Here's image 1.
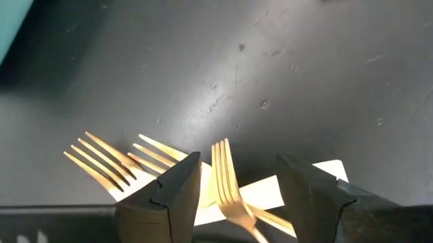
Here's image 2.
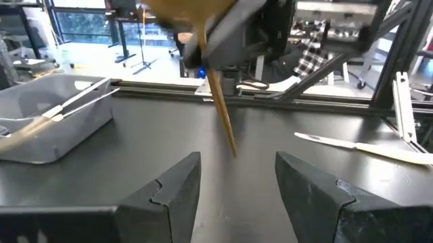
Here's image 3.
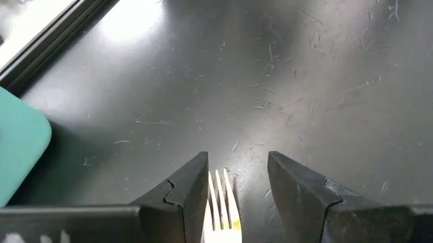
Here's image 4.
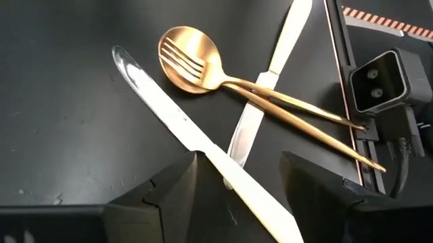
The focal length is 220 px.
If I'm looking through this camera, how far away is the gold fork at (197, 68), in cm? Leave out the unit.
16.1
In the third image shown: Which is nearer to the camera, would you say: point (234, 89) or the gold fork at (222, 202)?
gold fork at (222, 202)
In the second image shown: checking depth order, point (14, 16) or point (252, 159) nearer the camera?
point (252, 159)
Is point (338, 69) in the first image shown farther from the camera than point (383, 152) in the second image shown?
No.
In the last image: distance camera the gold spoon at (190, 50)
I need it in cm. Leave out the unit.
16.0
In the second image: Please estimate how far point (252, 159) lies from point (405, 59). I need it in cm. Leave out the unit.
40.6
